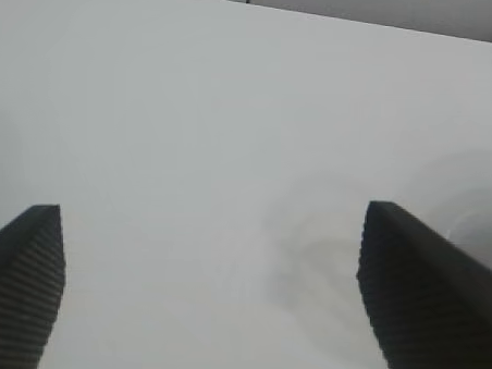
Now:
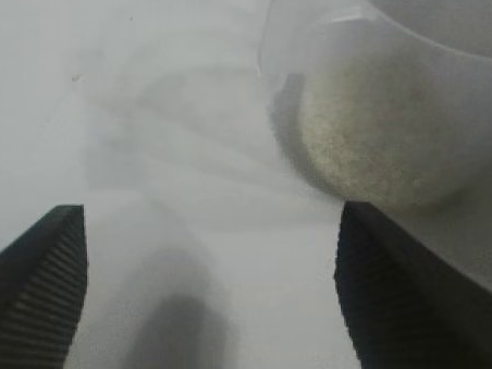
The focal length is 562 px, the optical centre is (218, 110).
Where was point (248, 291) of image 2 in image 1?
out of view
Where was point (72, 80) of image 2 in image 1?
[251, 215]
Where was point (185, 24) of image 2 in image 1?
[329, 197]
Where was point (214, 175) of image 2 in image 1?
[321, 313]
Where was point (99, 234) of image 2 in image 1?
[246, 325]
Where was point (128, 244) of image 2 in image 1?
[261, 338]
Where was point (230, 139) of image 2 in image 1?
[336, 291]
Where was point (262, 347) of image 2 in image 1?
out of view
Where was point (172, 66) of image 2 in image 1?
[313, 226]
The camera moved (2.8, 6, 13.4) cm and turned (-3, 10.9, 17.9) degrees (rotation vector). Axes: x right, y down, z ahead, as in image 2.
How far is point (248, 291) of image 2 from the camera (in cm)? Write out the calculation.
In image 1: out of view, so can't triangulate
Depth ≈ 17.0 cm
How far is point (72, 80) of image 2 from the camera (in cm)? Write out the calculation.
In image 1: (251, 215)
Lens distortion: small
Without the rotation = (251, 215) rotated by (3, -10.9, -17.9) degrees = (172, 187)
Parallax in y = 187 - 80 = 107 px
Pixels from centre = 187 - 110 = 77 px
Depth = (focal length · move down - pixels from centre · move ahead) / parallax = (562 · 6 - 77 · 13.4) / 107 = (3372 - 1031.8) / 107 = 2340.2 / 107 = 21.9 cm
